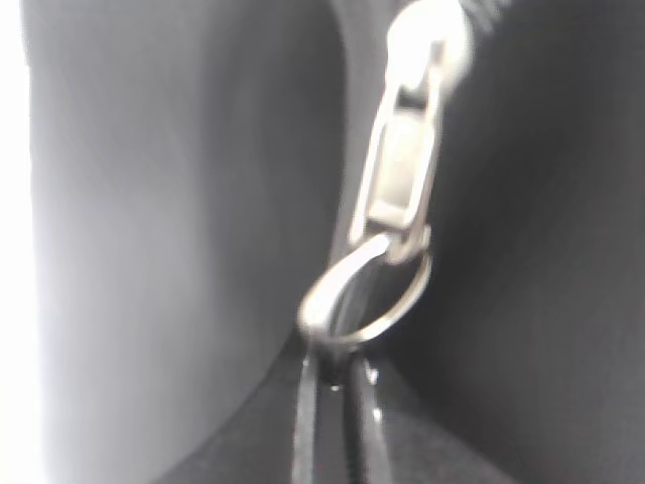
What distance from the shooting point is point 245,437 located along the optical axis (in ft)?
0.238

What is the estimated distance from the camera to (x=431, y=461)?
2.63 inches

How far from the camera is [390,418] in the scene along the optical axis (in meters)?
0.078

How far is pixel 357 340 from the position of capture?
0.345 feet

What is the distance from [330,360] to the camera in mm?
105

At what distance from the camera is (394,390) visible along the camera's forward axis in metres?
0.087

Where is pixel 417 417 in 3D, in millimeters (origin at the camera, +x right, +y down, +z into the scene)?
(15, 30, 79)

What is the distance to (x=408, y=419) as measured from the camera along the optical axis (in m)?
0.078

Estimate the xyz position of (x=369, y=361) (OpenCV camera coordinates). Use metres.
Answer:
(0.009, 0.026, 0.096)

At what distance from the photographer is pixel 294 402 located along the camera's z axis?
0.083 m

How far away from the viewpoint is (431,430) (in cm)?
7.6

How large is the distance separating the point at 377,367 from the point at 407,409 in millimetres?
14

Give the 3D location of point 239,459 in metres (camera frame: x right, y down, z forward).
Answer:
(-0.012, 0.031, 0.067)
